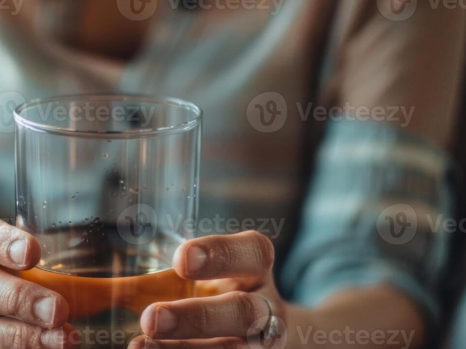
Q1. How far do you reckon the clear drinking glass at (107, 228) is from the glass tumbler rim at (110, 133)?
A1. Around 4.8 cm.

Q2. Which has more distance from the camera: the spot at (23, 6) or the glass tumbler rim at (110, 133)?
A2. Farther: the spot at (23, 6)

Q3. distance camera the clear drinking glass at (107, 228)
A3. Around 40.7 cm.

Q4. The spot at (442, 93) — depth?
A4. Maybe 56.1 cm.

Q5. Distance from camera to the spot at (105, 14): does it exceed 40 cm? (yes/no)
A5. yes

